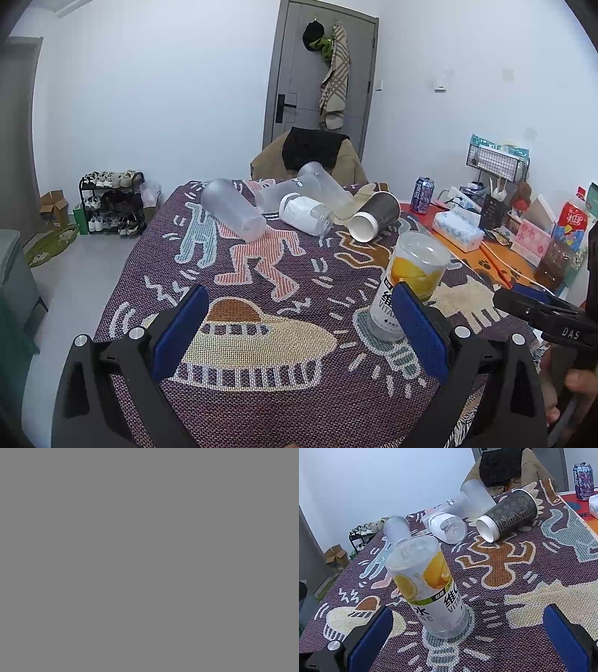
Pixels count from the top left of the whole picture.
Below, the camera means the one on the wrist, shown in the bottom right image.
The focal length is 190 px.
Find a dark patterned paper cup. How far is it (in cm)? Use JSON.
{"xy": [509, 518], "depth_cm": 40.8}
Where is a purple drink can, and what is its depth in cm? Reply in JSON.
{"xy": [583, 481], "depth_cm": 47.3}
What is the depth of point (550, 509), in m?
0.50
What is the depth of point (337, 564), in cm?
237.4
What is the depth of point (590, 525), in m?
0.39
